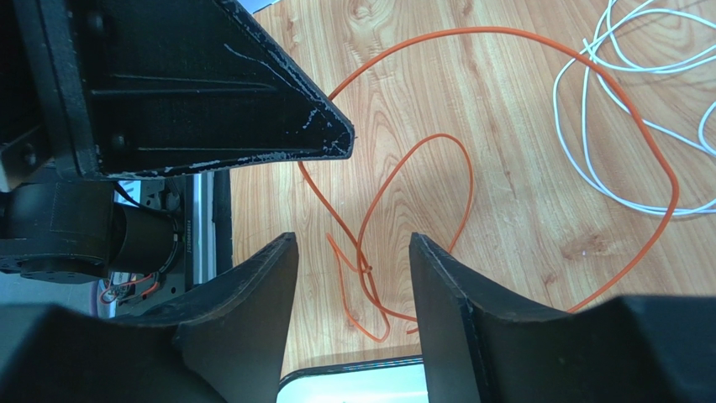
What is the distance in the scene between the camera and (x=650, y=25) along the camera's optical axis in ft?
0.794

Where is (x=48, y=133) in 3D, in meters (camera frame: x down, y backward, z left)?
(-0.016, -0.089, 0.076)

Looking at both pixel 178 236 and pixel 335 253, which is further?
pixel 178 236

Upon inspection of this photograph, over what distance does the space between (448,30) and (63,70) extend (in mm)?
283

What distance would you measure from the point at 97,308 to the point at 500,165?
436 millimetres

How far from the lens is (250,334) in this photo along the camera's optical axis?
84mm

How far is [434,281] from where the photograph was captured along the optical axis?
0.326 feet

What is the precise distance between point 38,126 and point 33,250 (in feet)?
0.702

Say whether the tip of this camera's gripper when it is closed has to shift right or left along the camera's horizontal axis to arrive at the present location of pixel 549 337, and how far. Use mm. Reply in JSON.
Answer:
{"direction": "right", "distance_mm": 25}

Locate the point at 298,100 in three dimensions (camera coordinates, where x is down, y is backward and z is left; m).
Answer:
(-0.032, -0.118, 0.018)

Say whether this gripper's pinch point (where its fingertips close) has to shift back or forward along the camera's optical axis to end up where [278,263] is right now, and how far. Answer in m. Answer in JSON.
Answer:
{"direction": "back", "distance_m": 0.036}

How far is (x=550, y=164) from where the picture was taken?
24.8cm

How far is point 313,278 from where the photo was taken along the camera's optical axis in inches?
11.87

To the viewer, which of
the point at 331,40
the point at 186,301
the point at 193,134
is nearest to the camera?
the point at 186,301

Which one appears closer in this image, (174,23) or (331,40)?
(174,23)

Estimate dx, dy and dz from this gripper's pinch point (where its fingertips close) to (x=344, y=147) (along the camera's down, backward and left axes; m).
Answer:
(-0.036, 0.018, 0.003)

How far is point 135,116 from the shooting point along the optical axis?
103 millimetres

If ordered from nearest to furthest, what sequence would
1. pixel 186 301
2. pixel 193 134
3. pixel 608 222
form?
1. pixel 186 301
2. pixel 193 134
3. pixel 608 222

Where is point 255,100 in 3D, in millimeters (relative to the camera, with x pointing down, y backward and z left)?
(-31, -114, 31)

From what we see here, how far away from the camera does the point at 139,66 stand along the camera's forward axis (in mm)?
99

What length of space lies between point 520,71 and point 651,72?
7.9 centimetres

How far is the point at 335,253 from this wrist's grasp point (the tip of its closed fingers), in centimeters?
15.2

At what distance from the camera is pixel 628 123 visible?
9.20 inches

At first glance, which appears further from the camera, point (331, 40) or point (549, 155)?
point (331, 40)

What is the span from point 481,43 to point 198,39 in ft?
0.827

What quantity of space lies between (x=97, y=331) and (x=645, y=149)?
0.941ft

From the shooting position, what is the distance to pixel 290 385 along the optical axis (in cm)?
27.0
